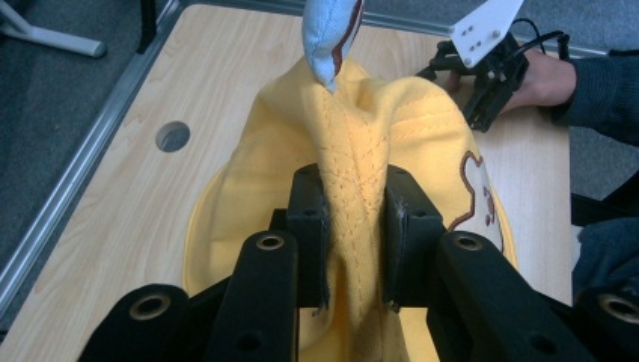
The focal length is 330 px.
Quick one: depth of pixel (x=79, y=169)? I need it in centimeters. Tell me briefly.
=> Looking through the camera, pixel (x=79, y=169) is about 118.3 cm away.
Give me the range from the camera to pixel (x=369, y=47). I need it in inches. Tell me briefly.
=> Pixel (x=369, y=47) is at a depth of 19.6 in.
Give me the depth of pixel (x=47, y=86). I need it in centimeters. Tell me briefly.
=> The camera is separated from pixel (x=47, y=86) by 134.2 cm.
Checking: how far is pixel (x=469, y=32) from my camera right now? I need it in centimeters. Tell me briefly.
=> The z-distance from the camera to pixel (x=469, y=32) is 33.0 cm.
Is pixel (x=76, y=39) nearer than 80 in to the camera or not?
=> Yes
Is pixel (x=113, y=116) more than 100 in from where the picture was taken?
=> No
